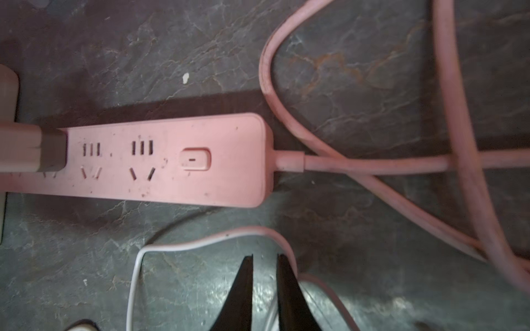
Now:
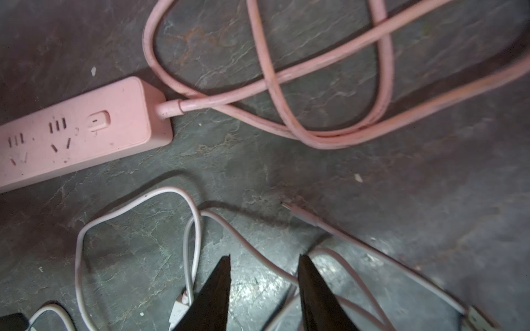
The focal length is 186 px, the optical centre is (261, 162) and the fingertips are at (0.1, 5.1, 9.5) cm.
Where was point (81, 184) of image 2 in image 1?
[146, 206]
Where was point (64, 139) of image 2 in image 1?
[147, 167]
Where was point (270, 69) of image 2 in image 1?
[474, 153]
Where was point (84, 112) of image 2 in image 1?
[178, 142]
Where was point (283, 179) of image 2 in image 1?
[428, 298]
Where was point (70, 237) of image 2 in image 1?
[122, 260]
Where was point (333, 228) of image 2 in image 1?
out of view
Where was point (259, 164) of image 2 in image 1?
[393, 263]
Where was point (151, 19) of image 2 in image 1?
[280, 32]
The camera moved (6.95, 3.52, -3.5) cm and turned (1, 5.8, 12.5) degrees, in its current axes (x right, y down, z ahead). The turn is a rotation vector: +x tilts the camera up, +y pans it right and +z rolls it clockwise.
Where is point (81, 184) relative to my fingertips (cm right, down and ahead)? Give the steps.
In image 1: (146, 206)
Lens distortion: small
Corrected for the turn = (146, 206) rotated by (-1, -5.8, -12.5) degrees = (132, 240)
Disparity in y = 240 − 184 = 56 px
Pixels from centre = 240 − 162 = 78 px
Depth = (focal length × move down − pixels from centre × move ahead) / disparity = (186 × 3.52 − 78 × (-3.5)) / 56 = (654.72 − (-273)) / 56 = 927.72 / 56 = 16.6 cm
Right of the camera = (x − centre x) × depth / focal length = (81 − 261) × 16.6 / 186 = -16.1 cm
Down from the camera = (y − centre y) × depth / focal length = (184 − 162) × 16.6 / 186 = 2.0 cm
From the fingertips = (right, down, depth) − fingertips = (-16.1, 2.0, 16.6) − (0.1, 5.1, 9.5) = (-16.2, -3.1, 7.1) cm
Between the fingers? no
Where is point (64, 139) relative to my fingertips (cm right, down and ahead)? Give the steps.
In image 1: (147, 167)
Lens distortion: small
Corrected for the turn = (147, 167) rotated by (-1, -5.8, -12.5) degrees = (124, 199)
Disparity in x = 124 − 64 = 60 px
Pixels from centre = 124 − 261 = -137 px
Depth = (focal length × move right − pixels from centre × move ahead) / disparity = (186 × 6.95 − (-137) × (-3.5)) / 60 = (1292.7 − 479.5) / 60 = 813.2 / 60 = 13.6 cm
Right of the camera = (x − centre x) × depth / focal length = (64 − 261) × 13.6 / 186 = -14.4 cm
Down from the camera = (y − centre y) × depth / focal length = (139 − 162) × 13.6 / 186 = -1.7 cm
From the fingertips = (right, down, depth) − fingertips = (-14.4, -1.7, 13.6) − (0.1, 5.1, 9.5) = (-14.5, -6.8, 4.1) cm
Between the fingers? no
